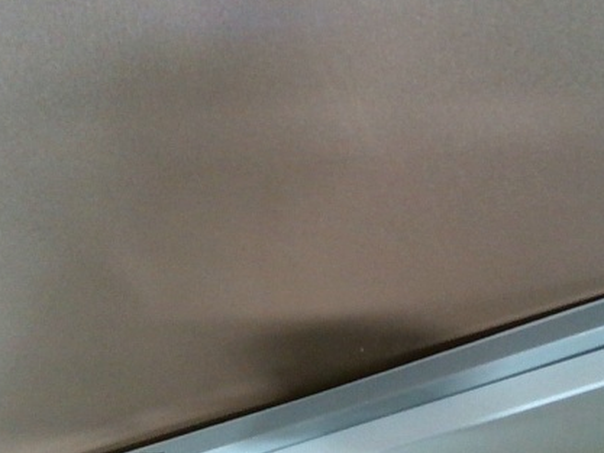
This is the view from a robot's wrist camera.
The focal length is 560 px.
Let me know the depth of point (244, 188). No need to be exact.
6 inches
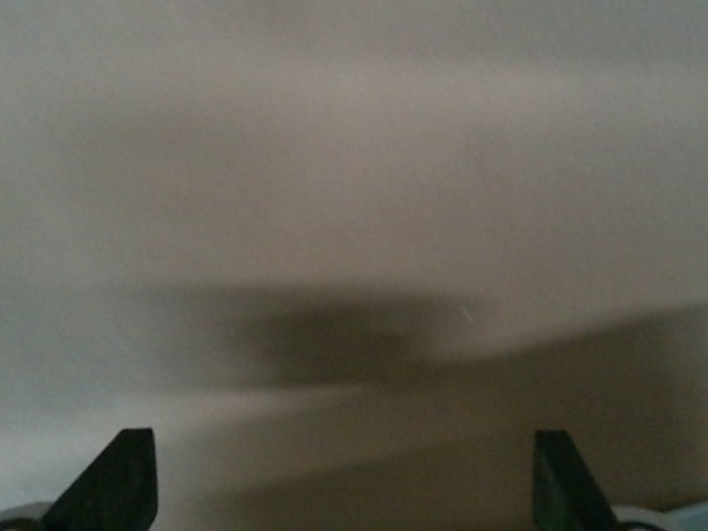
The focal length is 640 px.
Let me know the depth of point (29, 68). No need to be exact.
5 inches
